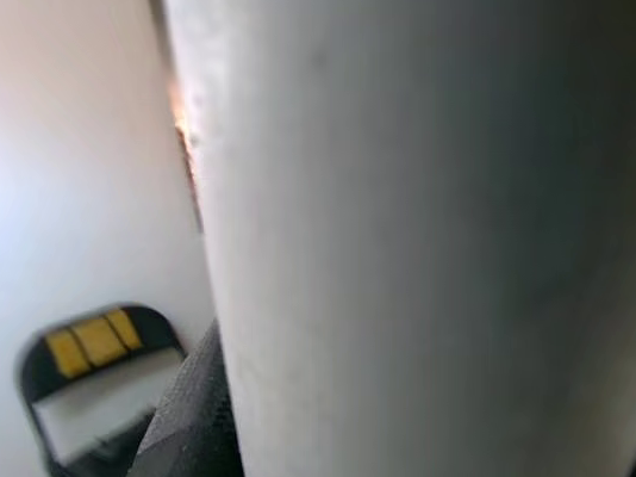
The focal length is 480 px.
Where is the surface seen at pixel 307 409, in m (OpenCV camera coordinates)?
(-0.001, 0.020, 0.057)

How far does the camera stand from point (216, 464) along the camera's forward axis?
0.212 feet

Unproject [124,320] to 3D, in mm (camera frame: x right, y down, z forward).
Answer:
(-387, 163, 990)

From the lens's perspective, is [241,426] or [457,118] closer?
[457,118]

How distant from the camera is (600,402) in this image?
0.054 m

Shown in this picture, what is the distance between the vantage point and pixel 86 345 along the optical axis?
96.4 cm

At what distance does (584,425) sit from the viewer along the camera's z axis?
0.055 metres

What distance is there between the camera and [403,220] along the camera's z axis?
0.044m

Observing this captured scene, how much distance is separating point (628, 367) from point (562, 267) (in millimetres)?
18

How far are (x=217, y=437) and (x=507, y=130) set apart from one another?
5.3cm

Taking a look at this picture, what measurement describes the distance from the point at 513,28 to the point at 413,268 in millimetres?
22

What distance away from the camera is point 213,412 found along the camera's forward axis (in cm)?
6.7

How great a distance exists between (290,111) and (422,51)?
0.013 metres

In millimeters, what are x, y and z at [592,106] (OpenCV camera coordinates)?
(23, -11, 39)

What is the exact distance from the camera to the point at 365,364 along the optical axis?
0.051 m

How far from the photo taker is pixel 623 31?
0.037 meters

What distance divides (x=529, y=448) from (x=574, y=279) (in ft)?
0.072

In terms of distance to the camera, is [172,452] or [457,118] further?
[172,452]

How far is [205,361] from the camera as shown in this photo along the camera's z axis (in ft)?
0.236
